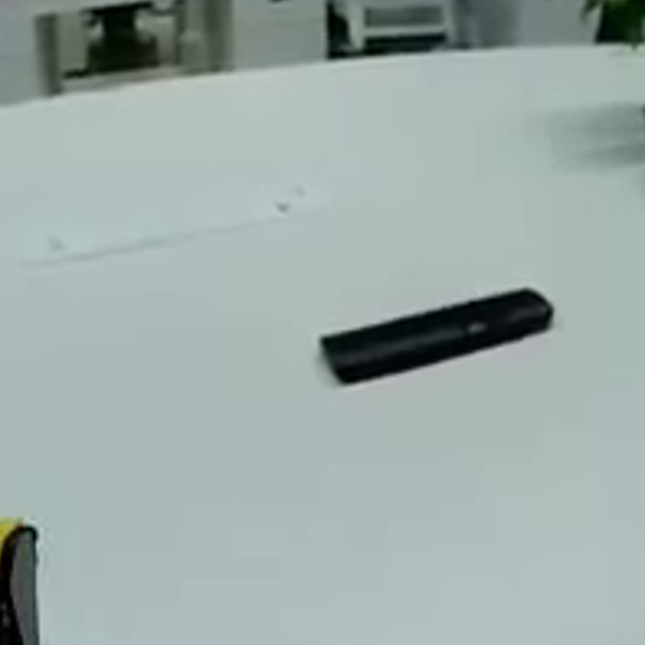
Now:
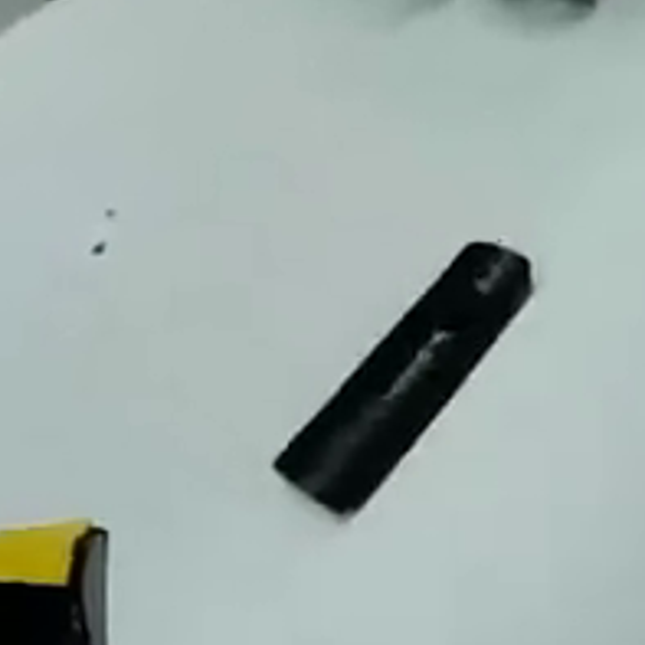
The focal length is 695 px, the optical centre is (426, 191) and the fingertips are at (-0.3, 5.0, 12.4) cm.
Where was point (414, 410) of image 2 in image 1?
[431, 352]
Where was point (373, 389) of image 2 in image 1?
[414, 332]
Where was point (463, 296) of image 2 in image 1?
[502, 312]
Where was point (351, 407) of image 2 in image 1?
[395, 334]
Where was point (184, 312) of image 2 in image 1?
[318, 257]
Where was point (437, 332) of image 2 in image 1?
[476, 323]
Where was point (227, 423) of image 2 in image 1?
[304, 310]
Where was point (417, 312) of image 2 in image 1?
[468, 307]
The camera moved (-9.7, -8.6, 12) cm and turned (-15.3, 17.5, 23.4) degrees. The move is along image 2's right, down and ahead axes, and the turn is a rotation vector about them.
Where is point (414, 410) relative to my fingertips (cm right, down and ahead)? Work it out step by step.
Same point in image 1: (431, 352)
Lens distortion: small
Corrected for the turn = (431, 352) rotated by (15.3, -17.5, -23.4) degrees = (248, 198)
Parallax in y = 198 - 410 = -212 px
Pixels from centre = 198 - 191 = 7 px
Depth = (focal length * move down - pixels from centre * move ahead) / parallax = (695 * (-8.6) - 7 * 12) / (-212) = (-5977 - 84) / (-212) = -6061 / (-212) = 28.6 cm
Right of the camera: about -0.5 cm
Down from the camera: about 9.4 cm
Offset = (right, down, depth) - fingertips = (-0.5, 9.4, 28.6) - (-0.3, 5.0, 12.4) = (-0.2, 4.4, 16.2) cm
Would closing now pinch that exact spot? no
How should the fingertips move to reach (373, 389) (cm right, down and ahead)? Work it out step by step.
Same point in image 1: (414, 332)
Lens distortion: small
Corrected for the turn = (414, 332) rotated by (15.3, -17.5, -23.4) degrees = (223, 187)
Parallax in y = 187 - 389 = -202 px
Pixels from centre = 187 - 191 = -4 px
Depth = (focal length * move down - pixels from centre * move ahead) / parallax = (695 * (-8.6) - (-4) * 12) / (-202) = (-5977 - (-48)) / (-202) = -5929 / (-202) = 29.4 cm
Right of the camera: about -2.3 cm
Down from the camera: about 8.6 cm
Offset = (right, down, depth) - fingertips = (-2.3, 8.6, 29.4) - (-0.3, 5.0, 12.4) = (-2.0, 3.6, 17.0) cm
Would closing now pinch that exact spot? no
